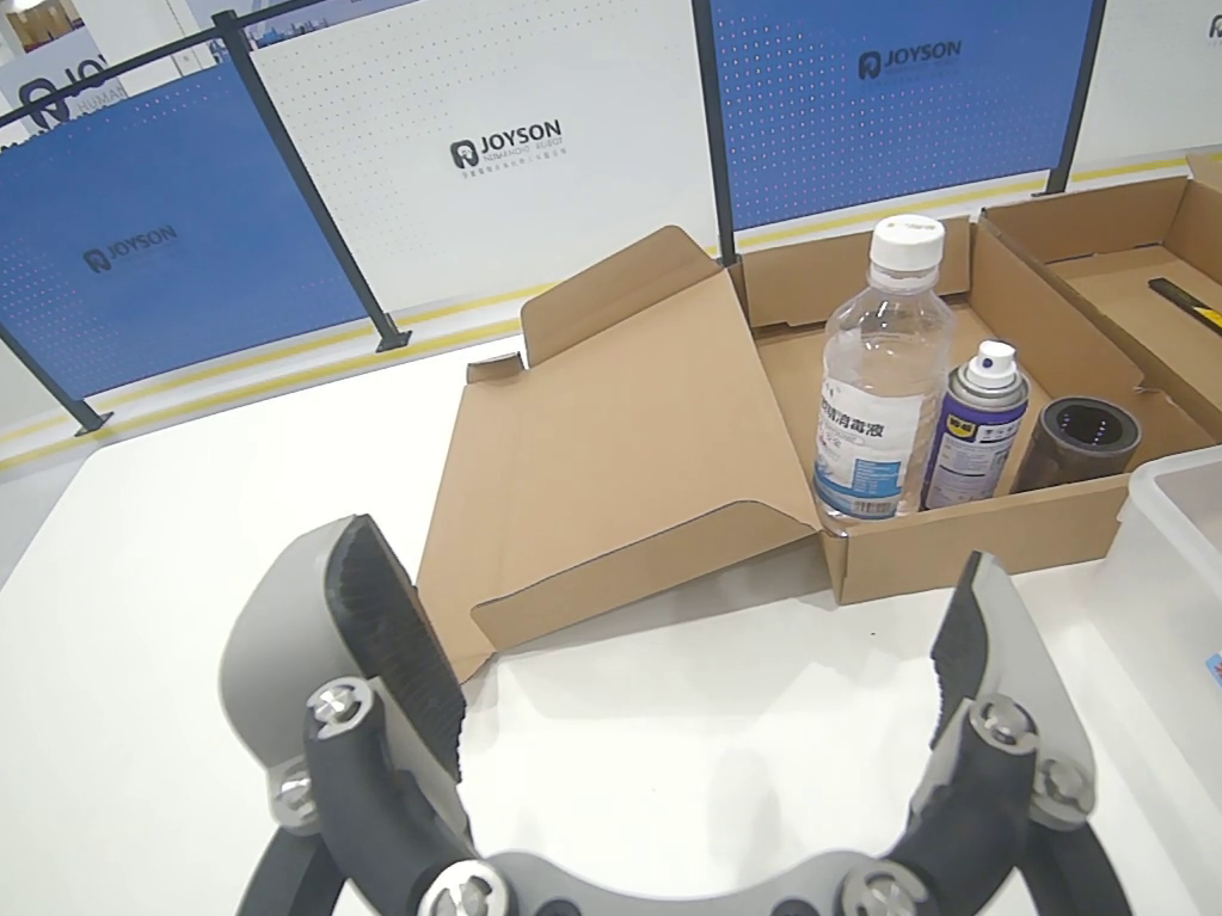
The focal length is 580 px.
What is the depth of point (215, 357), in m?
2.413
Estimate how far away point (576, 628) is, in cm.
35.3
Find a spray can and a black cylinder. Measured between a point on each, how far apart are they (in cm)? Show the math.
Spray can: pixel (988, 392), depth ≈ 29.4 cm
Black cylinder: pixel (1084, 440), depth ≈ 31.8 cm
Offset across the image ≈ 7.2 cm
Depth offset = 31.8 - 29.4 = 2.4 cm
Total distance = √(offset across the image² + depth offset²) = √(7.2² + 2.4²) = 7.6 cm
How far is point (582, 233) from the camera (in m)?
2.294
